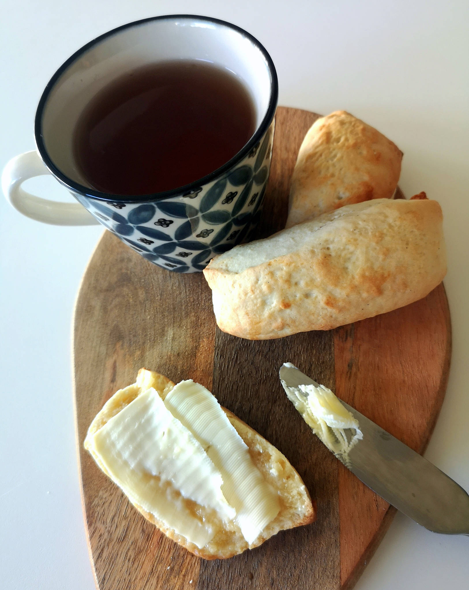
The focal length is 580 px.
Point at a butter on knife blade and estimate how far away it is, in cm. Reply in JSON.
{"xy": [325, 416], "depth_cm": 23.3}
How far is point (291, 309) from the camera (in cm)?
22.8
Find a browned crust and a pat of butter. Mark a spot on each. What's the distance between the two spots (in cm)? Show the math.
Browned crust: at (333, 270), depth ≈ 22.4 cm
Pat of butter: at (159, 463), depth ≈ 23.3 cm
Gap in the image plane ≈ 10.2 cm
Depth gap = 23.3 - 22.4 = 0.9 cm
Straight-line distance = √(gap in the image plane² + depth gap²) = √(10.2² + 0.9²) = 10.2 cm
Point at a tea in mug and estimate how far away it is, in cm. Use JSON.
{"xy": [162, 127], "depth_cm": 24.6}
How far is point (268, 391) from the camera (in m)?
0.248
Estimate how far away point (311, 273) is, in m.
0.225
